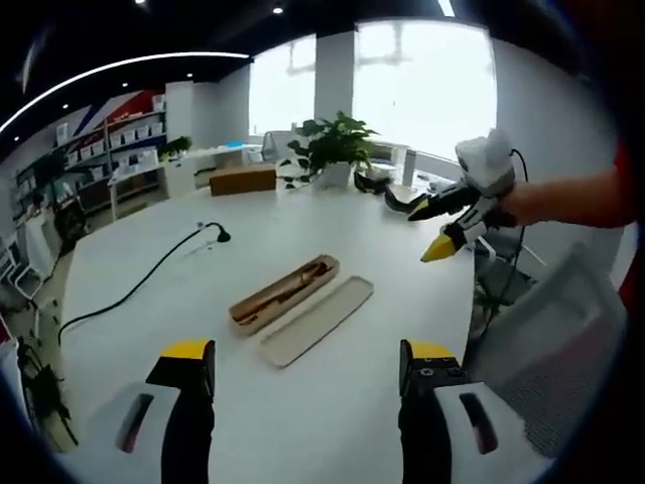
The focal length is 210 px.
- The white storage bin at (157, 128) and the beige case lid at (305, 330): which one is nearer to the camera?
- The beige case lid
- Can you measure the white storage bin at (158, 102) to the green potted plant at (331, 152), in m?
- Approx. 5.545 metres
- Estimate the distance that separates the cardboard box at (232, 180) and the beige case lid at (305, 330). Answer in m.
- Approx. 0.758 metres
